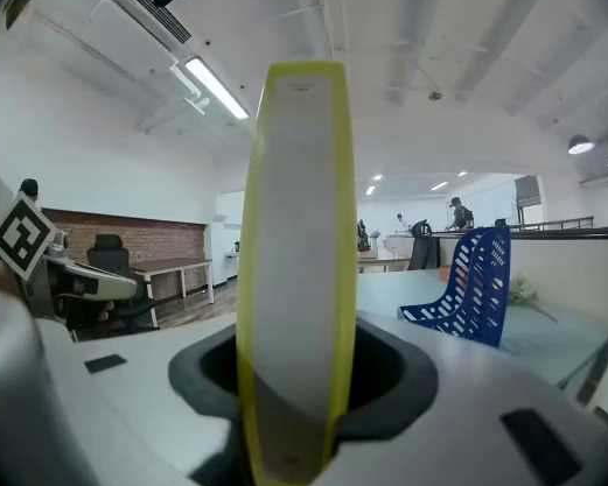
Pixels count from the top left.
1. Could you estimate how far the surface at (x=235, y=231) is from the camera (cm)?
Looks like 440.3 cm.
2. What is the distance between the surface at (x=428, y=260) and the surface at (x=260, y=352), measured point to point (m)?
Around 1.525 m, point to point.
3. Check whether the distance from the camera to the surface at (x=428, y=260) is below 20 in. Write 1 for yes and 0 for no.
0
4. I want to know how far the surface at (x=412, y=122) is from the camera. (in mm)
About 2642 mm.
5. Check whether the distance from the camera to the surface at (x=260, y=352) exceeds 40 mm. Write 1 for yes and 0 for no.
1
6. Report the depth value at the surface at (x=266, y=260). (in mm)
74 mm from the camera.
